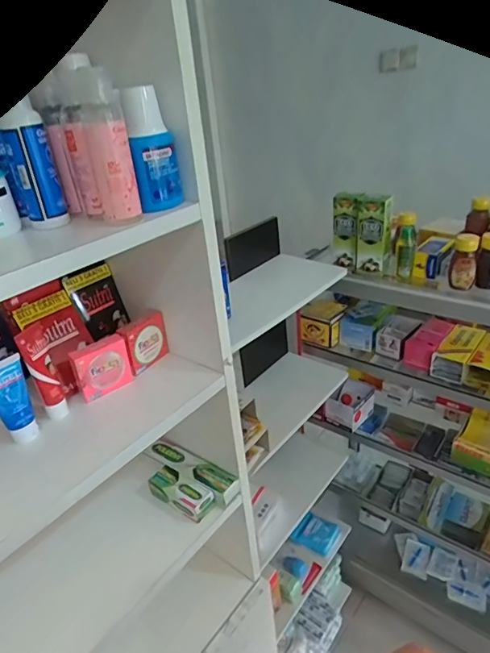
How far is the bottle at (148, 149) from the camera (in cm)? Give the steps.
Endpoints: (140, 86), (165, 210)
Physical size ≈ 12.7 cm
Size in the image = √((165 - 140)² + (210 - 86)²) = 126 px
Focal length ≈ 460 px
Distance from the camera = focal length · physical size / size in the image = 460 · 12.7 / 126 = 46.4 cm
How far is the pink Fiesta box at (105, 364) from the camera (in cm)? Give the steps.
Endpoints: (75, 380), (129, 358)
Physical size ≈ 7.2 cm
Size in the image = √((129 - 75)² + (380 - 358)²) = 58 px
Distance from the camera = focal length · physical size / size in the image = 460 · 7.2 / 58 = 57.1 cm
